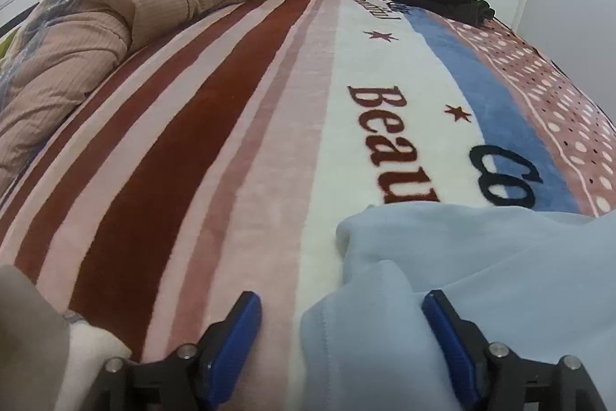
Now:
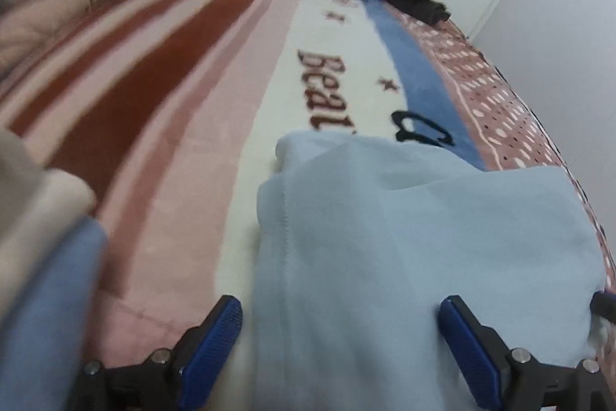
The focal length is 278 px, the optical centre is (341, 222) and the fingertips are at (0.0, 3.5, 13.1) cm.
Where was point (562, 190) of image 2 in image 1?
out of view
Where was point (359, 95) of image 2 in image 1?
[428, 134]
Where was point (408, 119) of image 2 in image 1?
[488, 156]
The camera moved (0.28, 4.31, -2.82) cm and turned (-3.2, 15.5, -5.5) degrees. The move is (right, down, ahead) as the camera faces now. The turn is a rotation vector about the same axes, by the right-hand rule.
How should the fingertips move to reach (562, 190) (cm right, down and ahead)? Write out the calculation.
Same point in image 1: out of view, so can't triangulate
Estimated depth: about 18.2 cm
Right of the camera: about 19.1 cm
Down from the camera: about -2.7 cm
Offset = (right, down, depth) - fingertips = (19.1, -2.7, 18.2) - (0.0, 3.5, 13.1) = (19.1, -6.2, 5.1) cm
Is that point where the fingertips would close? no
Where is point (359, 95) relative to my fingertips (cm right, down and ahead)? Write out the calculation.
Same point in image 1: (428, 134)
Lens distortion: too large to triangulate
Estimated depth: about 24.6 cm
Right of the camera: about 1.7 cm
Down from the camera: about -12.2 cm
Offset = (right, down, depth) - fingertips = (1.7, -12.2, 24.6) - (0.0, 3.5, 13.1) = (1.7, -15.7, 11.5) cm
Is that point where the fingertips would close? no
